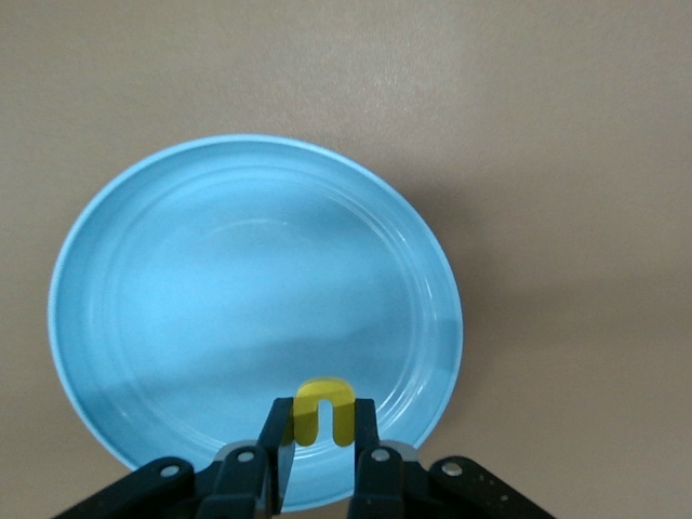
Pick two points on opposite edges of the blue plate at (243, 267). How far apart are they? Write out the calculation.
True size ≈ 18.8 cm
Edge pixels: (49, 319), (452, 277)
Size in pixels = √((452 − 49)² + (319 − 277)²) = 405 px
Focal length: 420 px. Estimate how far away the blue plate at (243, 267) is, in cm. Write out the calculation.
Depth = focal length × true size / size in pixels = 420 × 18.8 / 405 = 19.5 cm
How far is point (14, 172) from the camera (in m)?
0.202
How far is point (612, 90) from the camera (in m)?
0.199
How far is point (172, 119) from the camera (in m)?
0.198
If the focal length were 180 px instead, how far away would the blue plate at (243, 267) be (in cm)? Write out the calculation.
Depth = focal length × true size / size in pixels = 180 × 18.8 / 405 = 8.4 cm
